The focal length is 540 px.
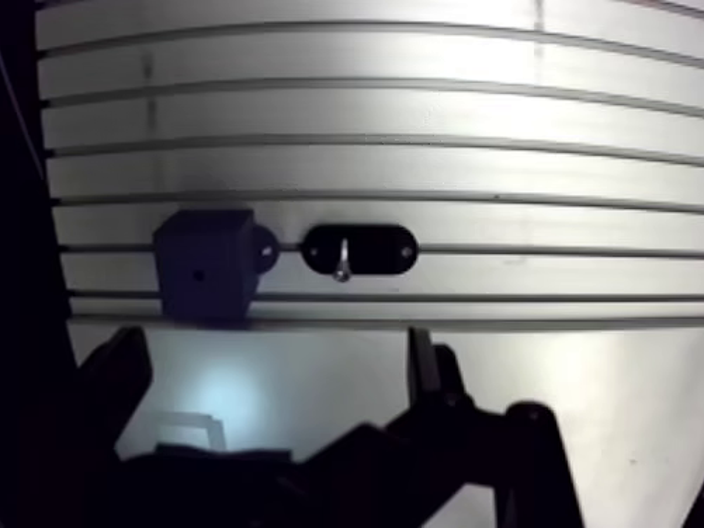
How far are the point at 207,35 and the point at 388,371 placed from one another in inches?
14.22

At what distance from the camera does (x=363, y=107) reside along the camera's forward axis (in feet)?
1.473

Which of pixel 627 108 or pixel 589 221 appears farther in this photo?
pixel 589 221

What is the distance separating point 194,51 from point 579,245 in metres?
0.399

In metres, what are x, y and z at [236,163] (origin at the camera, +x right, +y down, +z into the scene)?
(-0.103, -0.090, 0.468)

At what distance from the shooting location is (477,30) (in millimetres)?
426

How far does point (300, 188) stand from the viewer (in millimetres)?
477

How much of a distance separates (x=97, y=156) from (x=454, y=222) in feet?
1.124

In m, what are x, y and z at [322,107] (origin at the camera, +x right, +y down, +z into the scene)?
(-0.026, -0.135, 0.450)

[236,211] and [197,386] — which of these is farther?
[197,386]

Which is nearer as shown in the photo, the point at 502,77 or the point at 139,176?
the point at 502,77

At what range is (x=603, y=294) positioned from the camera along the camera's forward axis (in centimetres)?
50.8

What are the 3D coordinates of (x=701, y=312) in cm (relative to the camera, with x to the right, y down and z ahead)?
(39.3, 5.2, 51.1)

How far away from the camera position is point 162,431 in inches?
22.14

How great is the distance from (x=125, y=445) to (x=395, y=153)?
0.450 metres

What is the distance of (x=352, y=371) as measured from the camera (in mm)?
529

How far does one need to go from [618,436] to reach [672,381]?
9.1 centimetres

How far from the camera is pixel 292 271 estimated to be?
1.653 ft

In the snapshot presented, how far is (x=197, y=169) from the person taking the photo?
1.544ft

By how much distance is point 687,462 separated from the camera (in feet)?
1.875

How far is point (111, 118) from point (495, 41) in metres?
0.352
